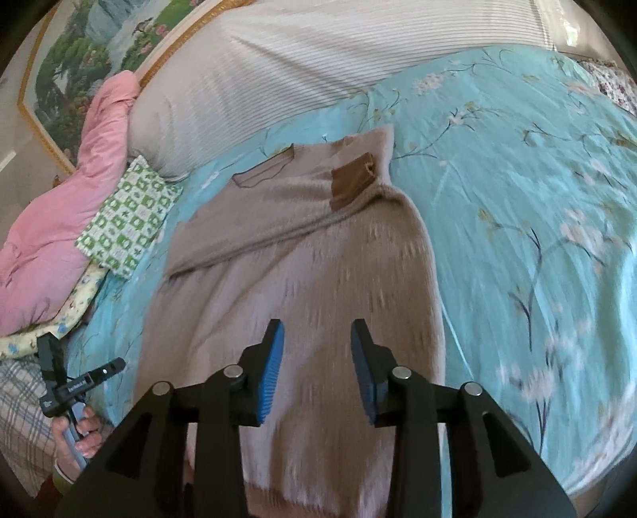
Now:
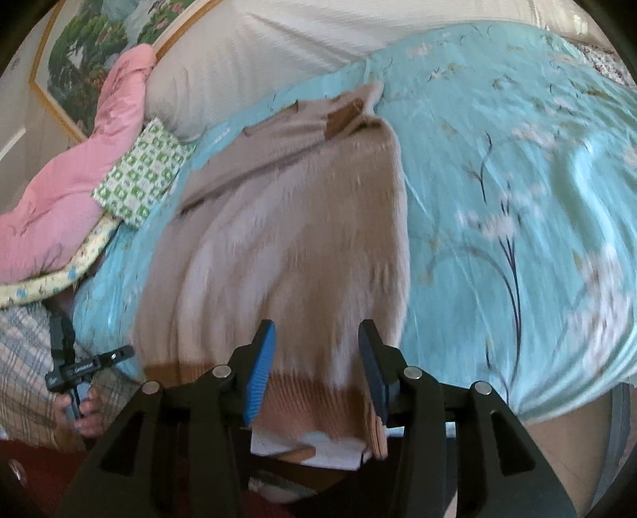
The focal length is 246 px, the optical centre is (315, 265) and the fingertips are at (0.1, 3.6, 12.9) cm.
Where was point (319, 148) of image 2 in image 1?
[325, 223]
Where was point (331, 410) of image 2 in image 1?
out of view
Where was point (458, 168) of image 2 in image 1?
[503, 293]
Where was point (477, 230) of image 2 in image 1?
[516, 390]
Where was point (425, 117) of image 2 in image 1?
[456, 194]
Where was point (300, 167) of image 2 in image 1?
[304, 249]
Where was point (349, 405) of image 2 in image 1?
out of view
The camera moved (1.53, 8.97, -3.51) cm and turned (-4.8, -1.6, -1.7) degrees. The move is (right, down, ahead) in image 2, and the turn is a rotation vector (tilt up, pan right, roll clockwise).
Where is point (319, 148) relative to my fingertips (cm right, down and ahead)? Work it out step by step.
In image 1: (325, 223)
Lens distortion: too large to triangulate
Estimated depth ≈ 30.7 cm
Right of the camera ≈ 0.6 cm
Down from the camera ≈ -15.9 cm
From the fingertips = (right, down, depth) - fingertips = (0.6, -15.9, 30.7) - (0.1, 3.6, 12.9) = (0.5, -19.5, 17.8) cm
Between the fingers? no
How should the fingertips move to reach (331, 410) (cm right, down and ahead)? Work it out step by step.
In image 1: out of view, so can't triangulate
Estimated depth ≈ 13.7 cm
Right of the camera ≈ 1.0 cm
Down from the camera ≈ 9.2 cm
From the fingertips = (right, down, depth) - fingertips = (1.0, 9.2, 13.7) - (0.1, 3.6, 12.9) = (0.9, 5.6, 0.8) cm
Between the fingers? no
